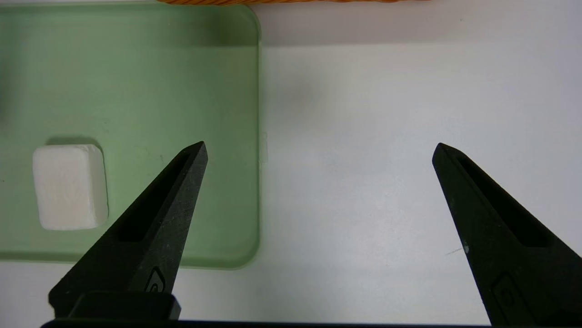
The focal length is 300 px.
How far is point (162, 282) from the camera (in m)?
0.078
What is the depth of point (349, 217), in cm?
30.5
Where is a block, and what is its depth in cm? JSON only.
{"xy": [69, 186], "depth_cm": 29.0}
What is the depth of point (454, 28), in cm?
28.6
